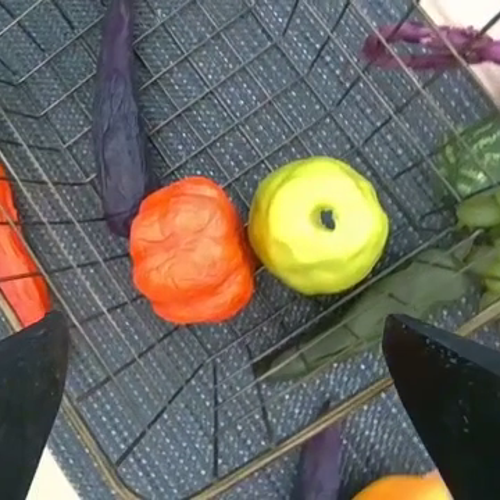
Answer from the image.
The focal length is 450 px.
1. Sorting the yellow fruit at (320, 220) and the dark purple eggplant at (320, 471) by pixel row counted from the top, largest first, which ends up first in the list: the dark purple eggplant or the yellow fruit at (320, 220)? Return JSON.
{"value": "the dark purple eggplant"}
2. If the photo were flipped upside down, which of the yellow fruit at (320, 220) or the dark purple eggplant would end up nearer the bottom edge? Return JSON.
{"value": "the yellow fruit"}
